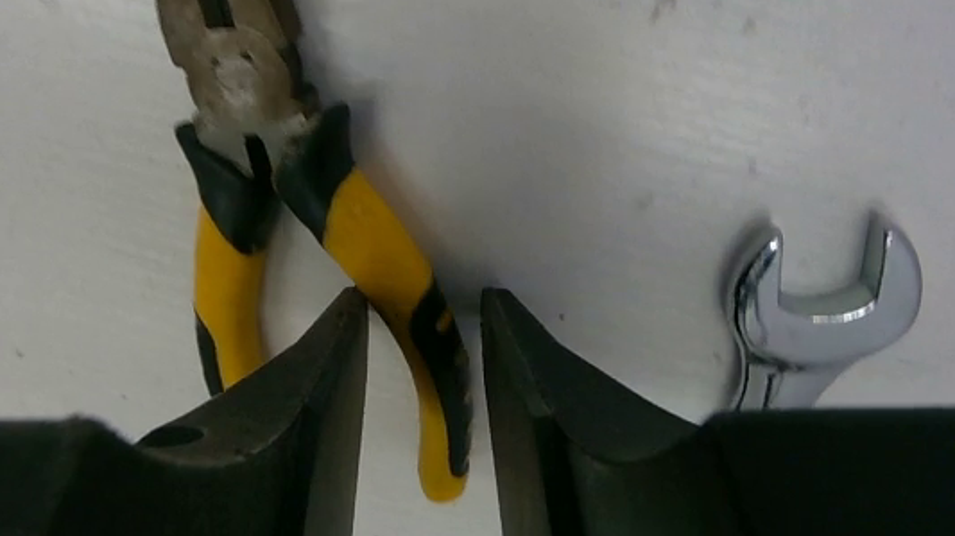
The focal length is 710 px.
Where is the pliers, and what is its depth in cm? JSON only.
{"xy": [260, 146], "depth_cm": 12.7}
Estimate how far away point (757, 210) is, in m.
0.132
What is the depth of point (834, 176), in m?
0.127
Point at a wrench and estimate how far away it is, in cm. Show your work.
Position in the image: (798, 343)
Opposite edges: (728, 315), (917, 307)
Size in pixels = sqrt((917 - 728)^2 + (315 - 307)^2) = 189 px
Real size: about 3.6 cm
Distance from the camera = focal length * real size / size in pixels = 710 * 3.6 / 189 = 13.5 cm
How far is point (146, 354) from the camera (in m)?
0.170
